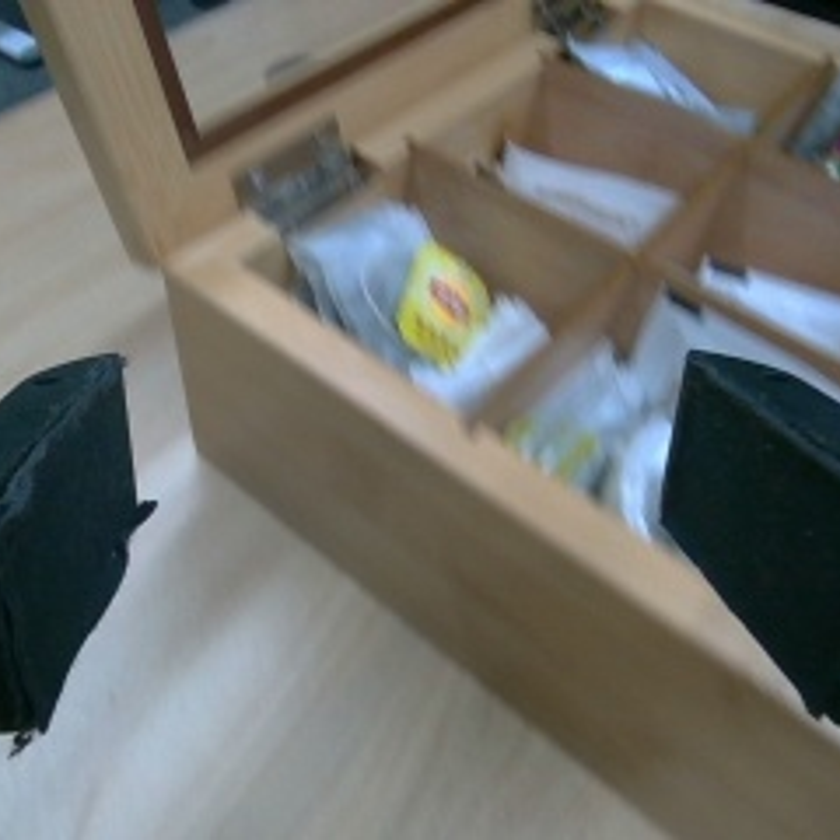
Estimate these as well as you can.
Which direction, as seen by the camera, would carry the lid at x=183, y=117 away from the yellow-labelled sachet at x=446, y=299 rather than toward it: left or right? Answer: left
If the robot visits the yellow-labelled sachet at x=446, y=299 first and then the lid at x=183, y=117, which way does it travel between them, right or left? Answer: left
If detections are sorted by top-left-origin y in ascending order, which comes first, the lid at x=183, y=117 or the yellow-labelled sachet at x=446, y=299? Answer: the lid
